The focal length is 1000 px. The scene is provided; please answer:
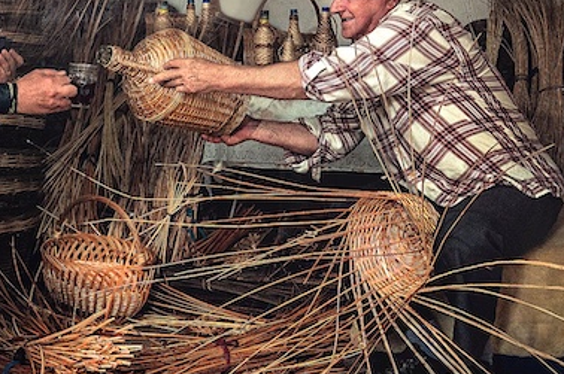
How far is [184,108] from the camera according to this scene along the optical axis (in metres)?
2.94

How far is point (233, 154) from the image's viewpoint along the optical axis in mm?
5593

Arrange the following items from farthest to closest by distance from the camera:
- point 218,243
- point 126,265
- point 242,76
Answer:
point 218,243 > point 126,265 > point 242,76

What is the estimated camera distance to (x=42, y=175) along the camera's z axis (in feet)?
12.6

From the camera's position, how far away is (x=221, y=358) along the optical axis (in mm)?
3145

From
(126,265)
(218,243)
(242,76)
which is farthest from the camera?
(218,243)

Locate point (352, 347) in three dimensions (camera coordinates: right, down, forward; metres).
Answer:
(0.21, 0.48, 3.06)

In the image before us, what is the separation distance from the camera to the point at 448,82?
3.06 m

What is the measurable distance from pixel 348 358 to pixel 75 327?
904 millimetres

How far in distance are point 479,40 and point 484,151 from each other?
1.51 metres

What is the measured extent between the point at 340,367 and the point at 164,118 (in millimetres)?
1017

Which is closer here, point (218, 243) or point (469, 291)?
point (469, 291)

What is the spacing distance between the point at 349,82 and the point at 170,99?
0.54 meters

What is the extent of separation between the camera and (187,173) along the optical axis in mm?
3938

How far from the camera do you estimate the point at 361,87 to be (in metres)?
2.98

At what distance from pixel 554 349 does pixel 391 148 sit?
2.59ft

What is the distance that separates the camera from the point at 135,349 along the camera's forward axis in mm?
2923

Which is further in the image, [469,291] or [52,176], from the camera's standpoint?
[52,176]

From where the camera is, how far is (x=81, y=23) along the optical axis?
4.14 meters

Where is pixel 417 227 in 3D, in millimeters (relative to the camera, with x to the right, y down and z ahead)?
(371, 108, 2792)

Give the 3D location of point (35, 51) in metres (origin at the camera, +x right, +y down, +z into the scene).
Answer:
(-0.95, -0.52, 3.78)

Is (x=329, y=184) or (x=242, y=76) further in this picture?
(x=329, y=184)

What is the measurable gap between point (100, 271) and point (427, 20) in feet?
4.62
